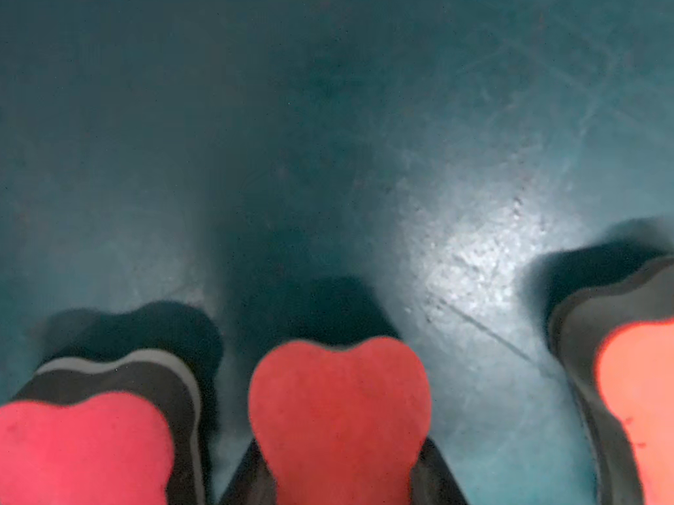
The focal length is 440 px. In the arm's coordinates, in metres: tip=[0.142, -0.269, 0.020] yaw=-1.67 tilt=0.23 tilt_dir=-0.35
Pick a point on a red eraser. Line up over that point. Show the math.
Red eraser: at (339, 404)
Spot straight below the gripper: (345, 462)
Offset right in the image ≈ -0.002 m
Offset up in the image ≈ 0.022 m
Image right, in the arm's axes = (cos(yaw), sin(yaw)) = (cos(-1.67), sin(-1.67)) = (-0.099, -0.995)
Image up, in the arm's axes = (-sin(yaw), cos(yaw)) = (0.995, -0.099)
Move = offset right × image right + offset up × image up = -0.002 × (-0.099, -0.995) + 0.022 × (0.995, -0.099) = (0.022, 0.000) m
Target = tip + move = (0.142, -0.269) + (0.022, 0.000) = (0.164, -0.269) m
Length of the move = √(0.022² + 0.000²) = 0.022 m
Lined up before the move (within 0.02 m)? 0.022 ≥ 0.02, so no
